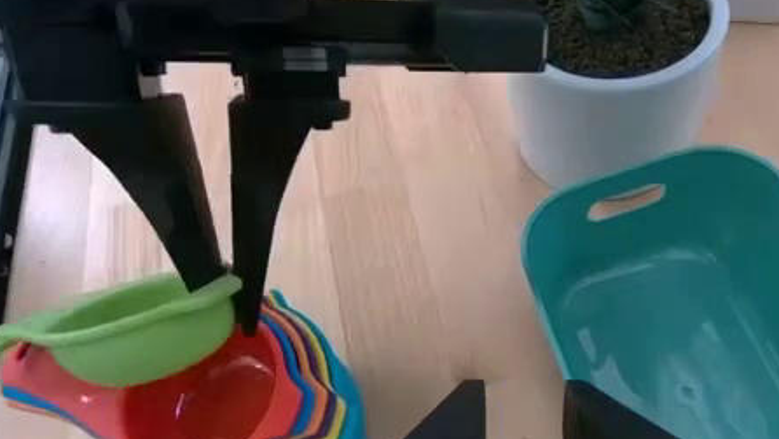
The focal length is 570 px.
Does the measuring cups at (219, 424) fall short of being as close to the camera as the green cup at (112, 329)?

yes

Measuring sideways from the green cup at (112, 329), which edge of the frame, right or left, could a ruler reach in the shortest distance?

left

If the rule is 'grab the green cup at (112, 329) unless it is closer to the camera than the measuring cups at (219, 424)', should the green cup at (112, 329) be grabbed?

no

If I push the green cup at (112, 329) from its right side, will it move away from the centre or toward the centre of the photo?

away from the centre

